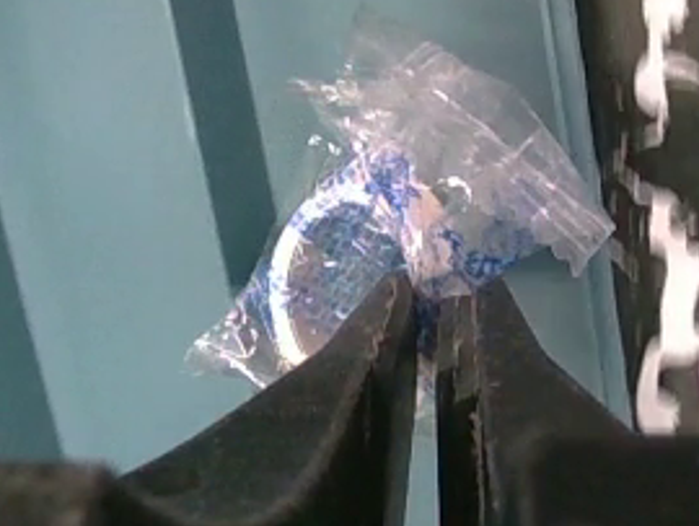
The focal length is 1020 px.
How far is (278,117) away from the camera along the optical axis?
0.730 ft

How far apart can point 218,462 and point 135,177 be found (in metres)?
0.17

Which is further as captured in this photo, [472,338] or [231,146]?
[231,146]

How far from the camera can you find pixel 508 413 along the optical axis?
0.09 metres

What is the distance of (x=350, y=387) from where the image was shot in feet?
0.33

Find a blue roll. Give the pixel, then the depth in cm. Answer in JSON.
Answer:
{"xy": [407, 195], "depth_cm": 14.9}

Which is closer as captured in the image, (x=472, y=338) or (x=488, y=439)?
(x=488, y=439)

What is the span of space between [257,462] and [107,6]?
0.17 m

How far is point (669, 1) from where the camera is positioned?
0.18 meters

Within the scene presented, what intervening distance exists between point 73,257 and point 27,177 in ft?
0.07

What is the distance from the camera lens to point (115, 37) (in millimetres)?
232

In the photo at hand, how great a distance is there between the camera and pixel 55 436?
10.77 inches

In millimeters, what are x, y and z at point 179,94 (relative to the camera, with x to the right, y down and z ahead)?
(-37, -37, 230)

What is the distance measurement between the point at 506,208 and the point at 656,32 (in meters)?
0.06

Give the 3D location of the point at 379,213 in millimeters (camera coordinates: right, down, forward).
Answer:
(5, -7, 152)

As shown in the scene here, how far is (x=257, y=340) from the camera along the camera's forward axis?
0.567 ft

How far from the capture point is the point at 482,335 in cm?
11.1

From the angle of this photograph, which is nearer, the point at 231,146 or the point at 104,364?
the point at 231,146
